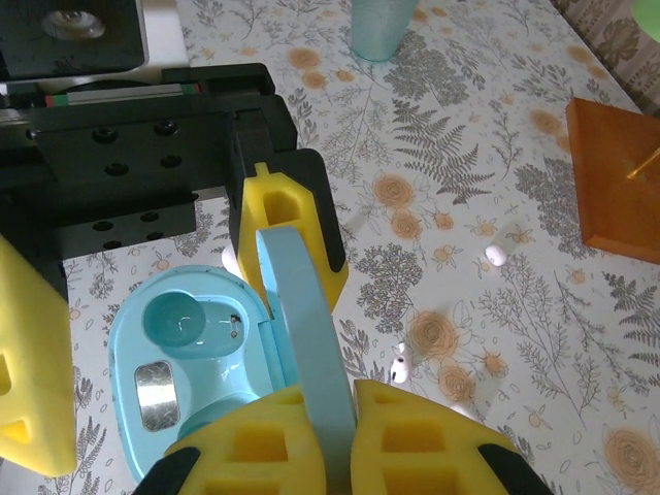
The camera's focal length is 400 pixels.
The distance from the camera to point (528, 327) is 0.35 m.
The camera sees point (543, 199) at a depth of 0.42 m.
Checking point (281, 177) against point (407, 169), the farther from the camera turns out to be point (407, 169).
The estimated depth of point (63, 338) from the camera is 0.11 m.
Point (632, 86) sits 0.56 m from the camera.
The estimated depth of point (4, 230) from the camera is 0.10 m.
